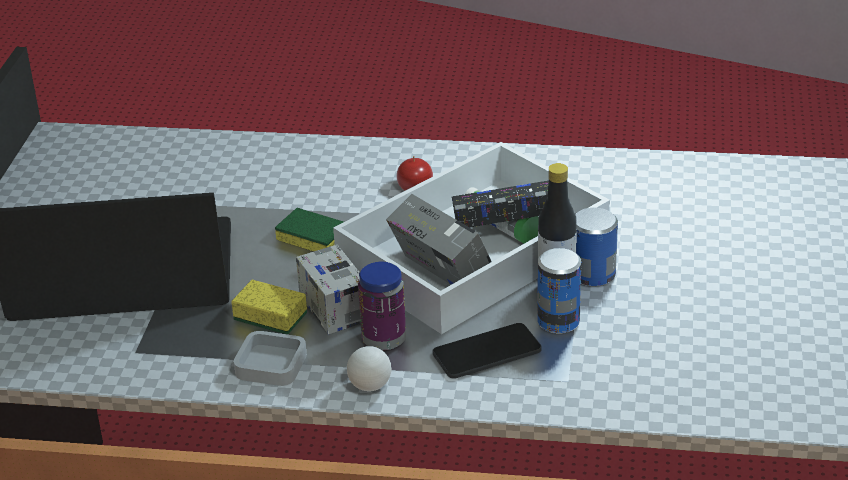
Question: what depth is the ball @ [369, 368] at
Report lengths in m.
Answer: around 2.41 m

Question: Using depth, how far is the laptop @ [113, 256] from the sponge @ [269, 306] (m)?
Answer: around 0.25 m

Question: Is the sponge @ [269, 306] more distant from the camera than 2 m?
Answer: yep

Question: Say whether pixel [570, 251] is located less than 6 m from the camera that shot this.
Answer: yep

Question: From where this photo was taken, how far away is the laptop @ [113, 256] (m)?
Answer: around 2.55 m

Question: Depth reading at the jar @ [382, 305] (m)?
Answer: around 2.47 m

